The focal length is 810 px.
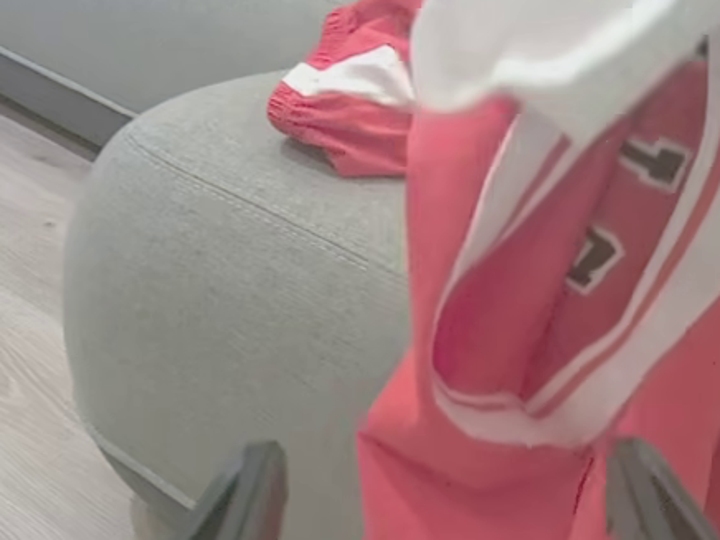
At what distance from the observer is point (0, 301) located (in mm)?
934

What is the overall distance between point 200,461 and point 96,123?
0.77 meters

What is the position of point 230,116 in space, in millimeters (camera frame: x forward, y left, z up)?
(534, 80, 95)

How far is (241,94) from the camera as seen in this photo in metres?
0.56

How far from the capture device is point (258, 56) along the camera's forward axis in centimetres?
96.7

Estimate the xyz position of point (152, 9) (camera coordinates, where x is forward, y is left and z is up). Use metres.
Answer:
(1.056, 0.248, 0.313)

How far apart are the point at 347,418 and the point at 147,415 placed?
17.2 centimetres

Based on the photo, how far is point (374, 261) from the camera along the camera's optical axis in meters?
0.44

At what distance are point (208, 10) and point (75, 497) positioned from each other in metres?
0.58

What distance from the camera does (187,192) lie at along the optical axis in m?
0.50

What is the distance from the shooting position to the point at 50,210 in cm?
112.7

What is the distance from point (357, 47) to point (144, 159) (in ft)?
0.49

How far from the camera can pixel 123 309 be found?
21.18 inches

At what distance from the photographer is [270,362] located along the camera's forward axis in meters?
0.47

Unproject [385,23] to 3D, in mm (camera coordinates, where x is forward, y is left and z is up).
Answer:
(494, -16, 143)

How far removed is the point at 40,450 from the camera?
74.6cm
